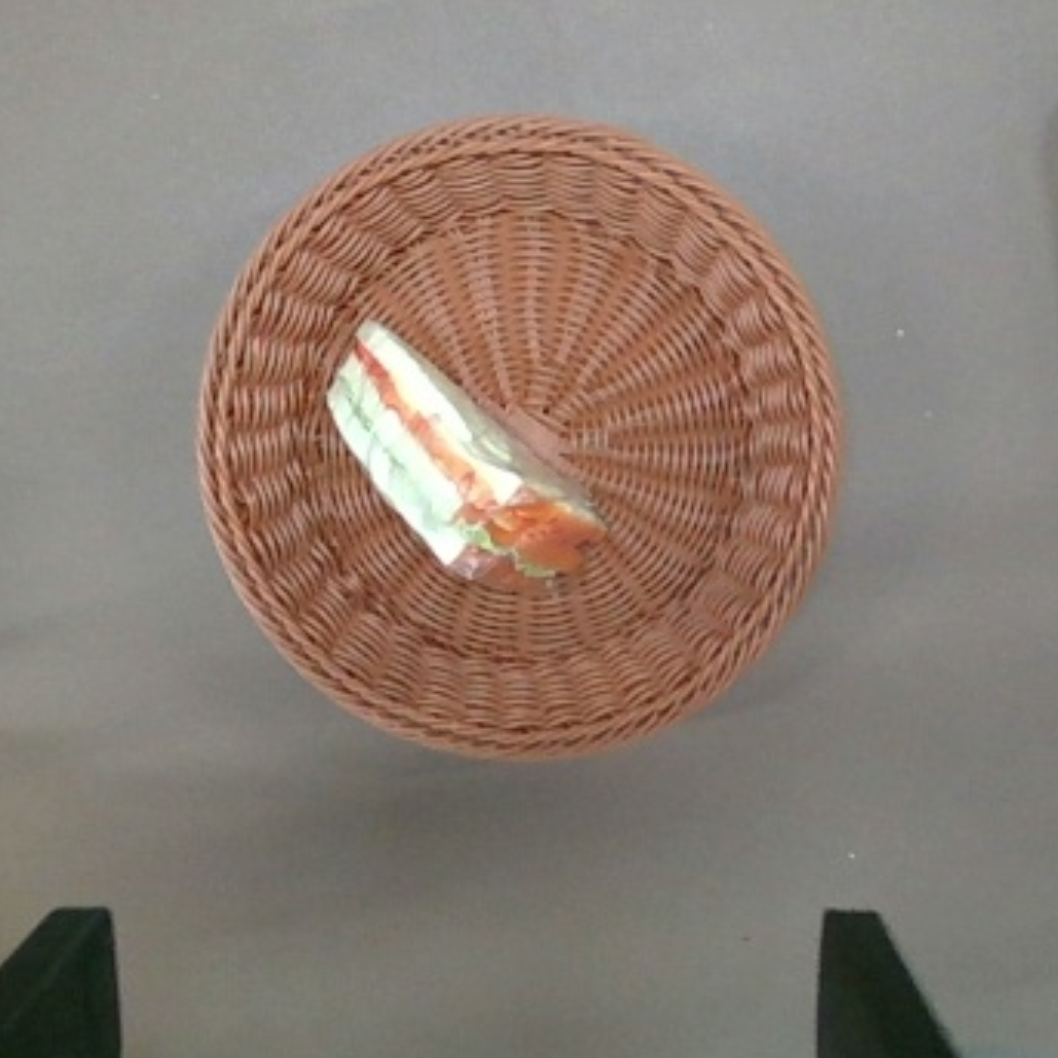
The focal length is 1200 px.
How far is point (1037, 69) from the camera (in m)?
0.567
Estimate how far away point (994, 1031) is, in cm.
65.4
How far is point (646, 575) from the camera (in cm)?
59.6
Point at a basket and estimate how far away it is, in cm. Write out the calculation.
Pixel: (553, 260)
Opposite edges: (518, 118), (518, 757)
Size in the image = 757 − 118 = 639 px
Physical size ≈ 29.0 cm
Distance = focal length × physical size ÷ size in the image = 1200 × 29.0 ÷ 639 = 54.5 cm
